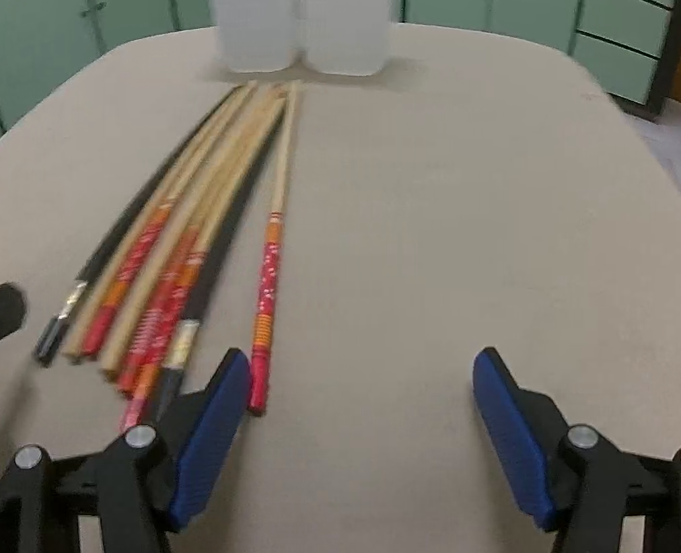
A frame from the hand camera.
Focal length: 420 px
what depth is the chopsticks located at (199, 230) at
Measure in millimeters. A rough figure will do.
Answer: 179
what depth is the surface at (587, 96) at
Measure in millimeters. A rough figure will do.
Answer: 279
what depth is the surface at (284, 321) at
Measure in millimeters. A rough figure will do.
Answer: 149
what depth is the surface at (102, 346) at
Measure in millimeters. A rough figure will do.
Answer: 141
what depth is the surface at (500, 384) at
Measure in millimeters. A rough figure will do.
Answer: 93
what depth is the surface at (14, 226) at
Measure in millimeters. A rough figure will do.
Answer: 196
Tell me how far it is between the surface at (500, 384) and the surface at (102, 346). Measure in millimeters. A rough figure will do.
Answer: 141
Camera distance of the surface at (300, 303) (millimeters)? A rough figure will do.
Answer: 154
